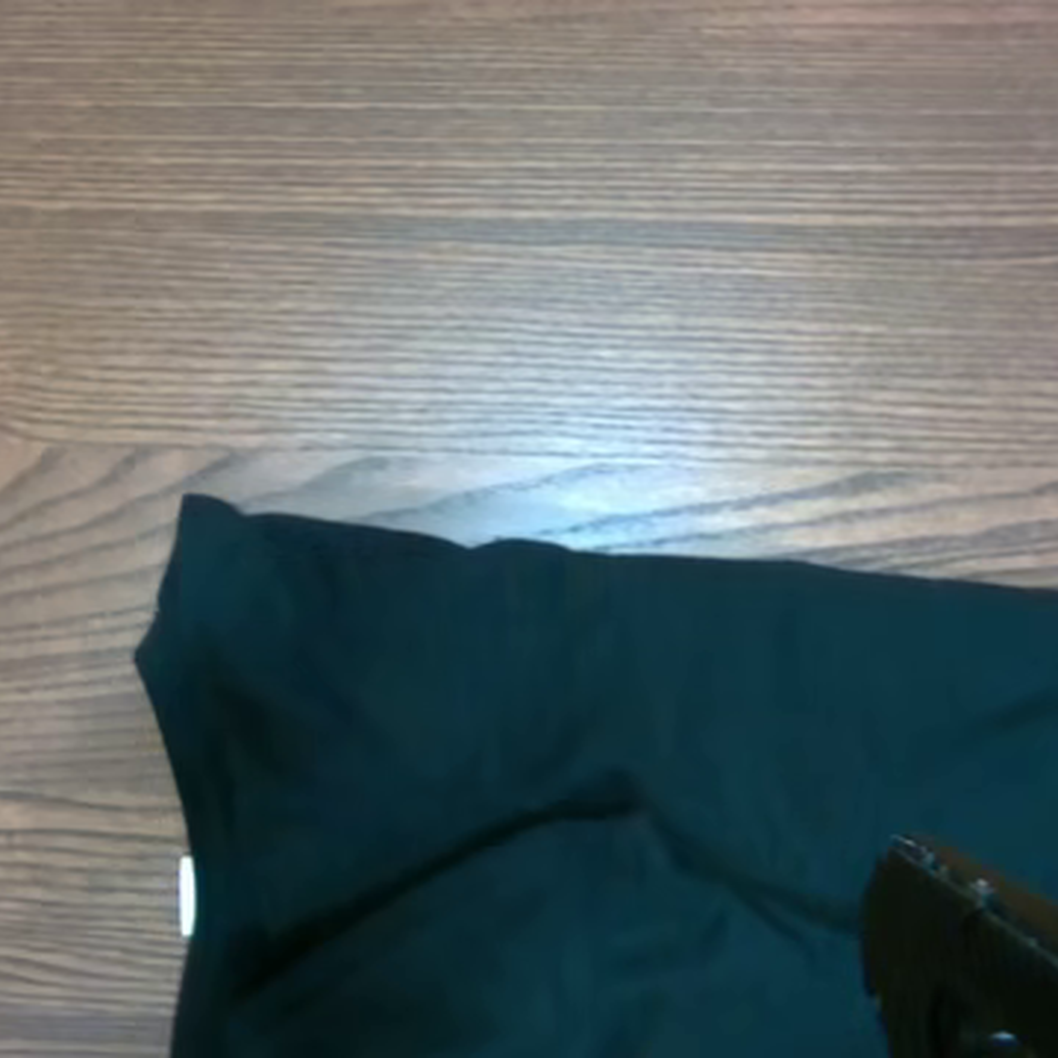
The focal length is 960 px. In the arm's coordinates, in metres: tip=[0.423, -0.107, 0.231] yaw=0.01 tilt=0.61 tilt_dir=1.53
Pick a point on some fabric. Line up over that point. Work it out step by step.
Fabric: pixel (556, 765)
Spot straight below the gripper: (392, 738)
Offset right in the image ≈ 0.053 m
Offset up in the image ≈ -0.008 m
Image right, in the arm's axes = (cos(yaw), sin(yaw)) = (cos(0.01), sin(0.01)) = (1.000, 0.010)
Image up, in the arm's axes = (-sin(yaw), cos(yaw)) = (-0.010, 1.000)
Move = offset right · image right + offset up · image up = 0.053 · (1.000, 0.010) + (-0.008) · (-0.010, 1.000) = (0.053, -0.007) m
Goal = tip + move = (0.423, -0.107) + (0.053, -0.007) = (0.476, -0.114) m
Distance to move = √(0.053² + (-0.007)²) = 0.053 m
Lined up to begin with (within 0.02 m)? 0.053 ≥ 0.02, so no
